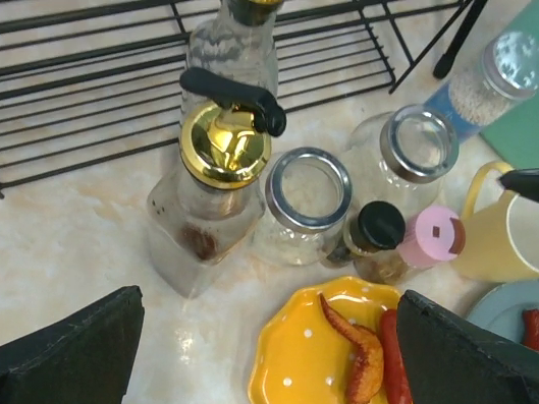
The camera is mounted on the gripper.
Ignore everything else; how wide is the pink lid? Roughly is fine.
6 centimeters
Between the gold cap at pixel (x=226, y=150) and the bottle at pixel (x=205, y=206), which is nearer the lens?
the gold cap
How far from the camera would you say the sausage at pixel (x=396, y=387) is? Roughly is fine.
40 centimeters
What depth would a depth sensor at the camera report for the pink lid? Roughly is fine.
35 centimeters
